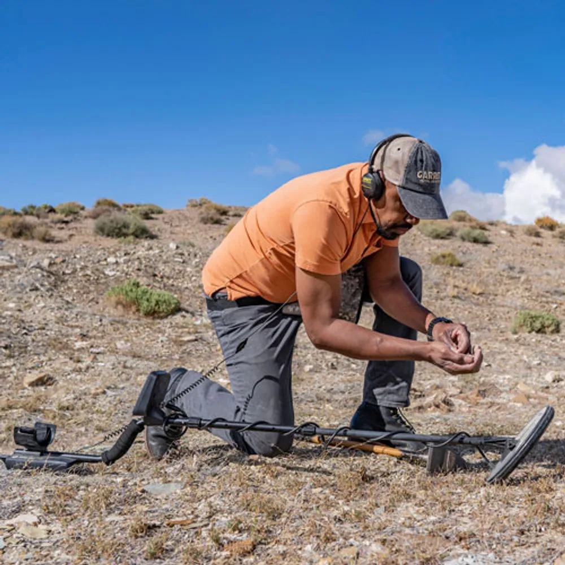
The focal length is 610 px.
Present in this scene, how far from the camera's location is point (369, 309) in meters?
9.13

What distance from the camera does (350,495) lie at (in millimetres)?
2615

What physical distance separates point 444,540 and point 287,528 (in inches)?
22.6

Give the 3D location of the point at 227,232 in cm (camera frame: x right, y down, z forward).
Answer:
(-145, -131, 1603)

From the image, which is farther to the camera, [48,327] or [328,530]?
[48,327]

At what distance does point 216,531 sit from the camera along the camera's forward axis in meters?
2.28

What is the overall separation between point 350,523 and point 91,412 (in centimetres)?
286

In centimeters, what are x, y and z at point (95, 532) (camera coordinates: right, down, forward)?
(-71, 95, 233)

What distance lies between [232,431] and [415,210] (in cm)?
152

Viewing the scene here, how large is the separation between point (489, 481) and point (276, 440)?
1054 mm

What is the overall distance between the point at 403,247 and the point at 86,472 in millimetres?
12226

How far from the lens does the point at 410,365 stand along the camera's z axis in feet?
11.0

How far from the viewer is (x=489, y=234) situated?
61.7 feet

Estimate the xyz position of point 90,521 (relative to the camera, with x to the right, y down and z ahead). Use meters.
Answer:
(-0.77, 0.96, 2.44)

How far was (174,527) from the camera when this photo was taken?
93.4 inches

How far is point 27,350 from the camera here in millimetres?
6289

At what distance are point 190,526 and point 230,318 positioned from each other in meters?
1.22

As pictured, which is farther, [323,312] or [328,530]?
[323,312]

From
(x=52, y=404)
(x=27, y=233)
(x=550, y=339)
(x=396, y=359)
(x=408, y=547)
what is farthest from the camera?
(x=27, y=233)

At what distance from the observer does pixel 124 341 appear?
7.00 meters

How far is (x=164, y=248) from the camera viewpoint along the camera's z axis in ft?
37.7

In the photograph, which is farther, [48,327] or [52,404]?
[48,327]

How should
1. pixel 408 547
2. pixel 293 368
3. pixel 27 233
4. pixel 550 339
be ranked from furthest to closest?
pixel 27 233 > pixel 550 339 > pixel 293 368 > pixel 408 547
